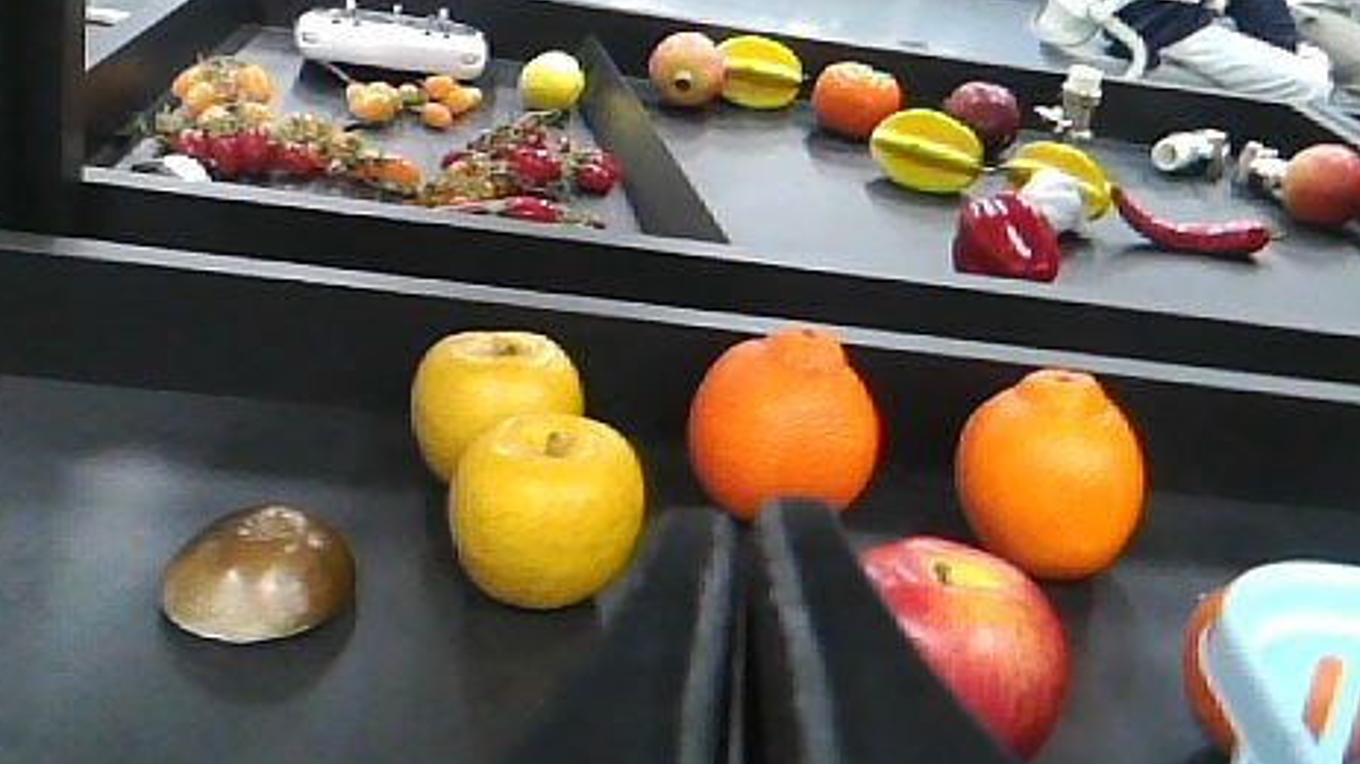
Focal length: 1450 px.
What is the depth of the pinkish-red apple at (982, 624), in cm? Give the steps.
Actual span ~ 8.2 cm
Edges: (913, 538), (1057, 717)
Apparent span = sqrt((1057 - 913)**2 + (717 - 538)**2) = 230 px
Distance from the camera = focal length * actual span / apparent span = 1450 * 8.2 / 230 = 51.7 cm
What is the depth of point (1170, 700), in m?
0.635
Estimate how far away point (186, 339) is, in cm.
74.2
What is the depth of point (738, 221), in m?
1.144
